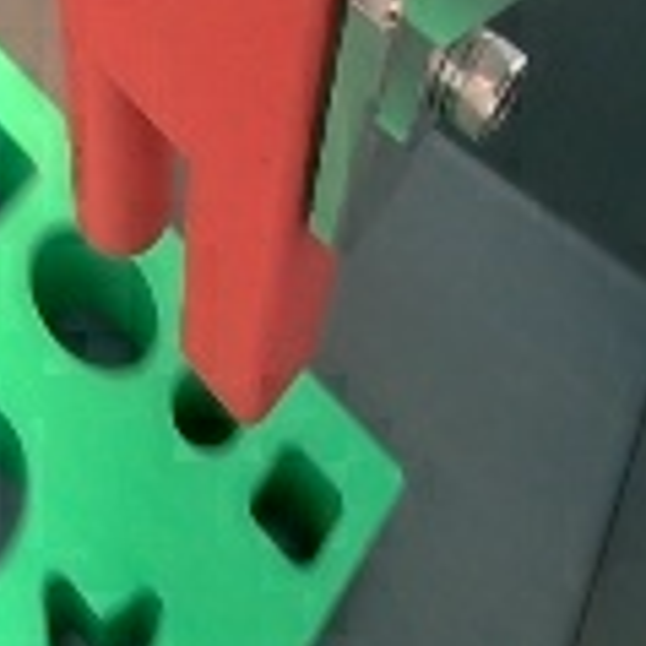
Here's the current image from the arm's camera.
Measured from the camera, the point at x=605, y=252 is 16.8 inches away.
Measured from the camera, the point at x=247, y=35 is 4.6 inches away.
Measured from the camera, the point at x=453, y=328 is 15.6 inches away.
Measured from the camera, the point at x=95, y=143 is 6.5 inches away.
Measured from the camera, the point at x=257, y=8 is 4.4 inches away.
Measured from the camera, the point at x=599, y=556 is 14.6 inches away.
